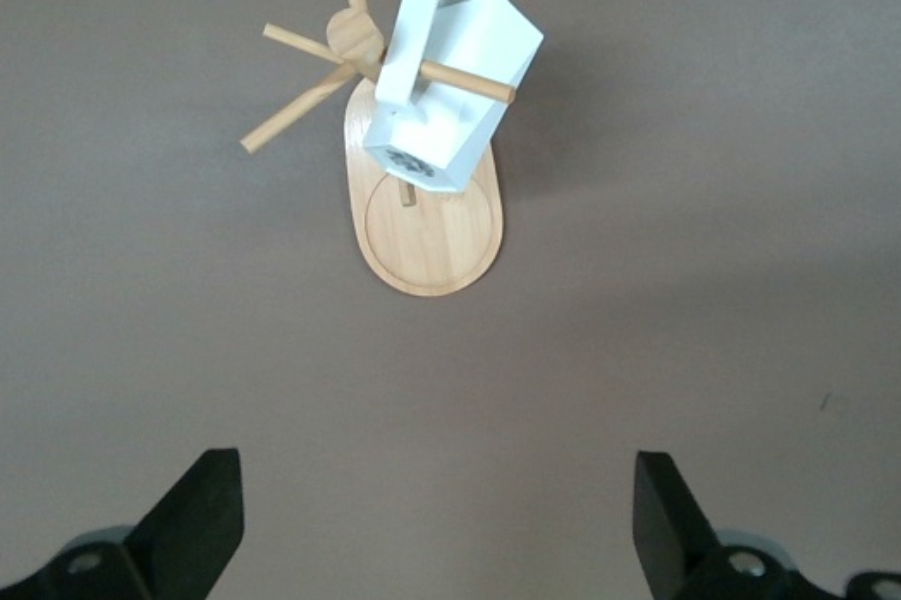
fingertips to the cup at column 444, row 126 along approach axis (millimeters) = 215
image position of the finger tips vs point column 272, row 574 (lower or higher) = higher
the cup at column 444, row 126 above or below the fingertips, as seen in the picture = above
